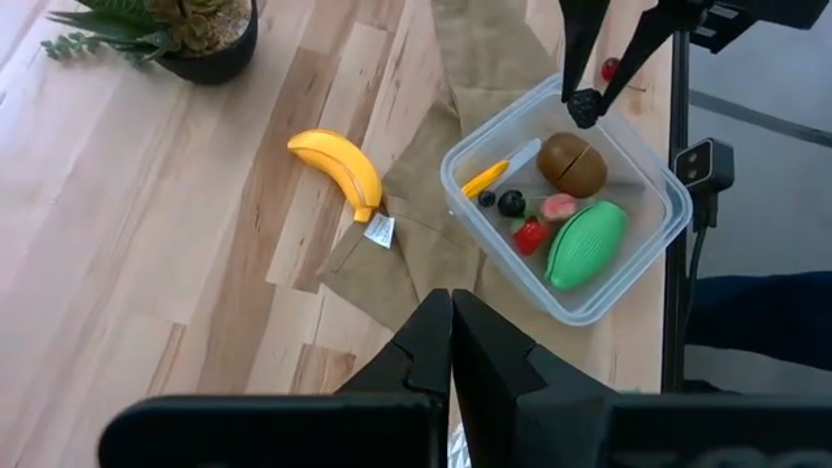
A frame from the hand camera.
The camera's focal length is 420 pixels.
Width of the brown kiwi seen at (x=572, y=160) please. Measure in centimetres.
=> about 6.4 cm
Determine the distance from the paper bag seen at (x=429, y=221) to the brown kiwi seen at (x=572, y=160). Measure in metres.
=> about 0.139 m
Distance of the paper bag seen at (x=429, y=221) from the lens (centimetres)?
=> about 36.9 cm
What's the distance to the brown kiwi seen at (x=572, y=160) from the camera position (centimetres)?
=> about 37.5 cm
